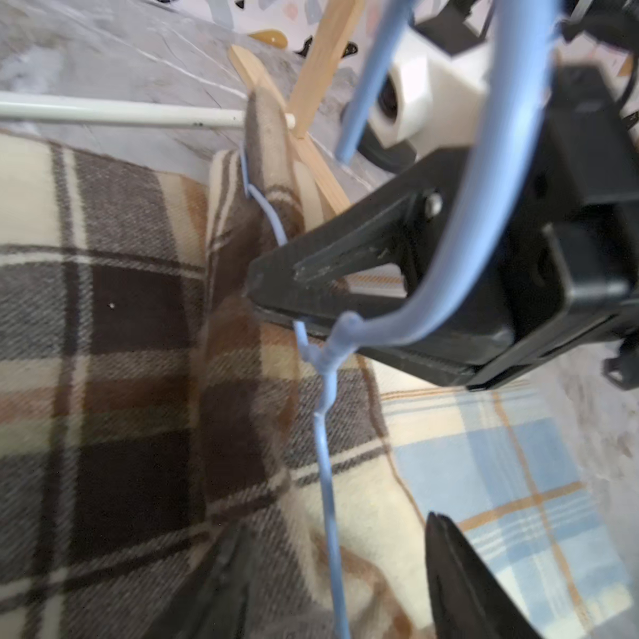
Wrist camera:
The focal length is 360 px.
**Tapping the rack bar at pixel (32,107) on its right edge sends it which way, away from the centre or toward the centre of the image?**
away from the centre

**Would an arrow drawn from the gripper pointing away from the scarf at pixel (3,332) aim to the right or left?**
right

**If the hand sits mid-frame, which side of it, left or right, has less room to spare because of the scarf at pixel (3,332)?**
left

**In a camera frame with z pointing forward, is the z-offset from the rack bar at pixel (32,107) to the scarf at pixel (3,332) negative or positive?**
negative

